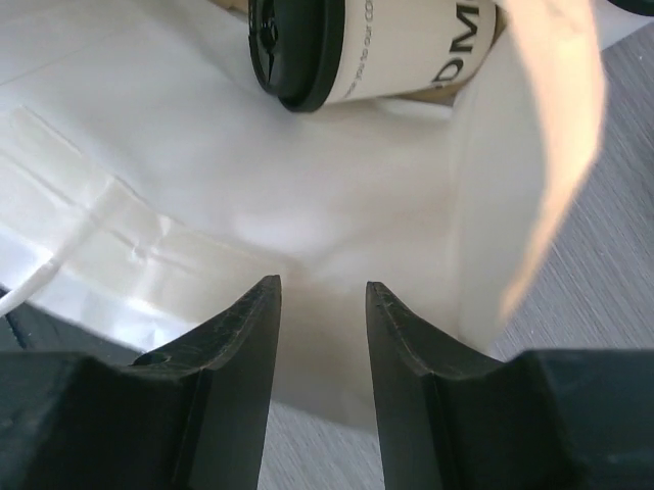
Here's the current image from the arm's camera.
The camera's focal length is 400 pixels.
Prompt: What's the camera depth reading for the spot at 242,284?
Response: 162 mm

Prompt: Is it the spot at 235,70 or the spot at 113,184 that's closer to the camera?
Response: the spot at 113,184

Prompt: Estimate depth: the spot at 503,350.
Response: 278 mm

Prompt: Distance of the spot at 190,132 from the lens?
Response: 201 mm

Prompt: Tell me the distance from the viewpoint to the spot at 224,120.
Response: 212 mm

